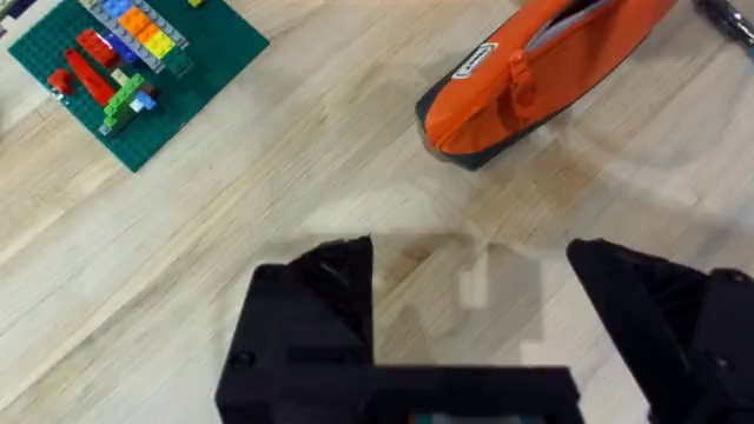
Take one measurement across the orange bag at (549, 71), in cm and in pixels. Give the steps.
Physical size ≈ 7.7 cm
Edges: (506, 22), (575, 100)
Size in pixels = sqrt((575 - 506)^2 + (100 - 22)^2) = 104 px
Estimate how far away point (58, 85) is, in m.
0.357
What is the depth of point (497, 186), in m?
0.362
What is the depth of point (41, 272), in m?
0.348
